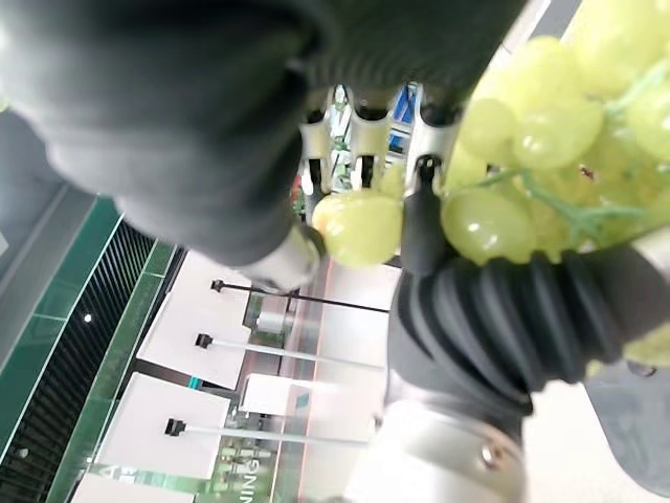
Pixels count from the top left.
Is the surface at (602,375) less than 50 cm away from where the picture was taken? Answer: Yes
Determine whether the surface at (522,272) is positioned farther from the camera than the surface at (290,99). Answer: Yes
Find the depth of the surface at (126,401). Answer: Estimated at 86.2 cm.
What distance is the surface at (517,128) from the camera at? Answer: It's roughly 12.1 cm from the lens.
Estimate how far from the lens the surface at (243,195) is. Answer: Looks like 6.3 cm.
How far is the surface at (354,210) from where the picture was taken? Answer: About 11.2 cm from the camera.
